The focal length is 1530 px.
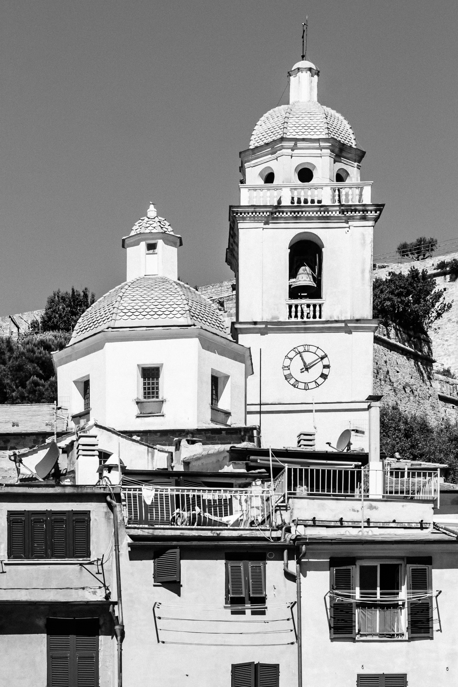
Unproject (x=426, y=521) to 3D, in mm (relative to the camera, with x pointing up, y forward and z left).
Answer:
(-3364, 28812, -3722)

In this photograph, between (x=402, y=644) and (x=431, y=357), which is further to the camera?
(x=431, y=357)

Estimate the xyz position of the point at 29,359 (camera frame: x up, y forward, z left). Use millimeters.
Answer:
(-681, 65375, 8522)

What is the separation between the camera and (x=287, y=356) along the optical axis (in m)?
46.5

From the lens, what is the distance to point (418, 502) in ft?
95.1

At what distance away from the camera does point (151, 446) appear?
115 ft

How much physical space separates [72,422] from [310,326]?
1079cm

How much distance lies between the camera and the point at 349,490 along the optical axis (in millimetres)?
31391

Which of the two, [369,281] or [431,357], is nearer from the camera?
[369,281]

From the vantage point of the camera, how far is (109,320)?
38656 mm

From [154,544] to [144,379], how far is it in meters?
11.8

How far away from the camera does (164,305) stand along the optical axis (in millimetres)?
38844

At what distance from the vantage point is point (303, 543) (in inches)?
1056

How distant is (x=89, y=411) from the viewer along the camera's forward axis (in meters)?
38.2

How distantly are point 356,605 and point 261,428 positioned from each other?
18.2m

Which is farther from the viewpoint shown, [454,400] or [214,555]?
[454,400]

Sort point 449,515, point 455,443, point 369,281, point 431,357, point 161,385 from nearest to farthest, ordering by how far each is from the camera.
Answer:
1. point 449,515
2. point 161,385
3. point 369,281
4. point 455,443
5. point 431,357

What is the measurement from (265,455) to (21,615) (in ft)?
26.5

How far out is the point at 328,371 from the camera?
4638 cm

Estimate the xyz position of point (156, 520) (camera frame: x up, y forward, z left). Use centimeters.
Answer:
(-323, 2794, 132)

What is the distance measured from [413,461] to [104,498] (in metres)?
17.3

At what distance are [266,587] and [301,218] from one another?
22896 mm

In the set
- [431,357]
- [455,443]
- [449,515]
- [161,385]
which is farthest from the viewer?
[431,357]
